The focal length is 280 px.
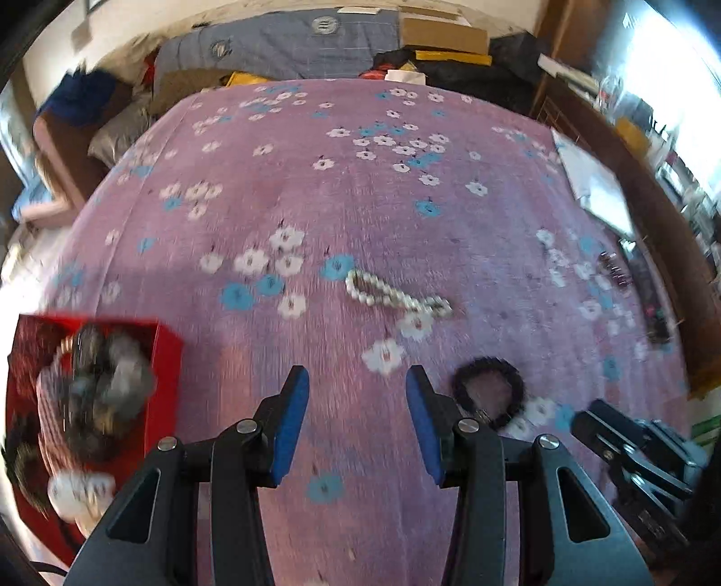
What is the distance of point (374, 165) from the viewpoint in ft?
0.87

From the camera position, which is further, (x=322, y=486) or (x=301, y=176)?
(x=301, y=176)

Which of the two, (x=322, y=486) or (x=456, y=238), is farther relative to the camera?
(x=456, y=238)

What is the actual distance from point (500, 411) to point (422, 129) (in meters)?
0.34

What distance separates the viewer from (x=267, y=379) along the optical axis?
6.51 inches

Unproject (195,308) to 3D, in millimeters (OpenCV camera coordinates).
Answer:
(-122, 6, 182)

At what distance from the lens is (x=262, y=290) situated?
193 millimetres

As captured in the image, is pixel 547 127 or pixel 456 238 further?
pixel 547 127

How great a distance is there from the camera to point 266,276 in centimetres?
19.8

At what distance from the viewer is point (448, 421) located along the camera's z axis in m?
0.08

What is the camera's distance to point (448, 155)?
0.940ft

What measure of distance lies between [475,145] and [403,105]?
0.433ft

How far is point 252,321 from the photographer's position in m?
0.18

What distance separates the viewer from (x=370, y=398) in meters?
0.17

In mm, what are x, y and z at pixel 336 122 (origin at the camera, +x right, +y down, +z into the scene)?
(-29, -231, 305)

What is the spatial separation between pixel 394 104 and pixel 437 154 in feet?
0.47

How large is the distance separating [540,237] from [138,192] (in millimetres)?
461

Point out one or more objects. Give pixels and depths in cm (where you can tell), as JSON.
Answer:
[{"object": "purple floral bedspread", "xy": [360, 189], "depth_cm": 24.6}, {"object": "white bead bracelet", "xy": [396, 295]}, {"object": "red tray", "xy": [166, 360], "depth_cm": 14.5}, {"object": "black bracelet", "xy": [489, 396]}]
